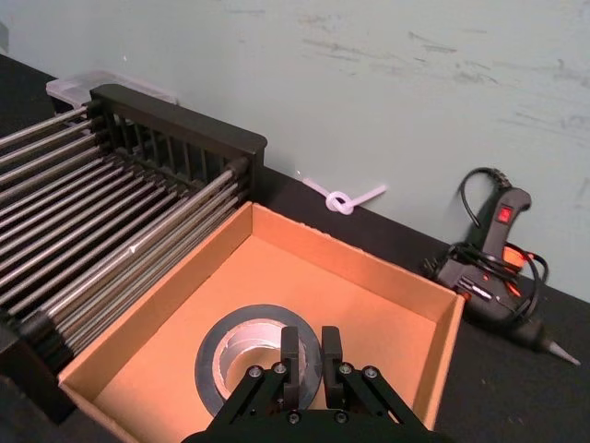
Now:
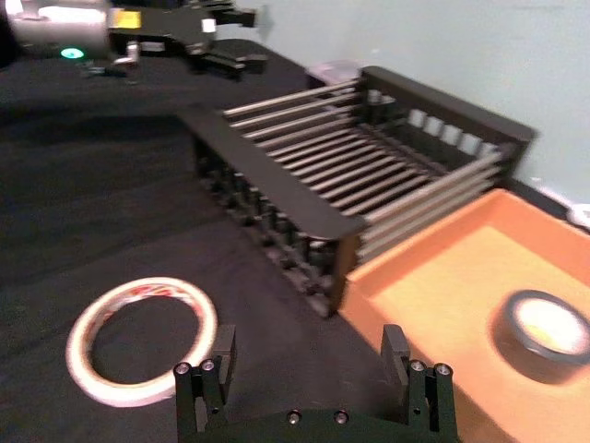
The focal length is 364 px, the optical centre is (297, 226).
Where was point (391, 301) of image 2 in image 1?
[142, 366]
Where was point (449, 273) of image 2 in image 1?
[209, 308]
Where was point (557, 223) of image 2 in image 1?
[301, 227]
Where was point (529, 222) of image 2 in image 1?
[281, 229]
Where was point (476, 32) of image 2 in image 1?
[205, 36]
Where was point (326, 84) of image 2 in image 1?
[72, 107]
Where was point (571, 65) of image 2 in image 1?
[288, 66]
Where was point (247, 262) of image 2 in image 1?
out of view
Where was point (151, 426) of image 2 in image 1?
out of view
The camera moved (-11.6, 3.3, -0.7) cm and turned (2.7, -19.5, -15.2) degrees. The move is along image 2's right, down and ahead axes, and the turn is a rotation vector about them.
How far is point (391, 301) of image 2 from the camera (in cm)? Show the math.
Same point in image 1: (142, 366)
Lens distortion: small
Without the rotation = (142, 366) rotated by (-2.7, 19.5, 15.2) degrees = (242, 345)
Disparity in x = 242 - 391 = -149 px
Pixels from centre = 242 - 297 = -55 px
Depth = (focal length * move right - pixels from centre * move ahead) / disparity = (364 * (-11.6) - (-55) * (-0.7)) / (-149) = (-4222.4 - 38.5) / (-149) = -4260.9 / (-149) = 28.6 cm
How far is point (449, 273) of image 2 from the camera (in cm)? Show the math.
Same point in image 1: (209, 308)
Lens distortion: small
Without the rotation = (209, 308) rotated by (-2.7, 19.5, 15.2) degrees = (313, 314)
Disparity in x = 313 - 449 = -136 px
Pixels from centre = 313 - 297 = 16 px
Depth = (focal length * move right - pixels from centre * move ahead) / disparity = (364 * (-11.6) - 16 * (-0.7)) / (-136) = (-4222.4 - (-11.2)) / (-136) = -4211.2 / (-136) = 31.0 cm
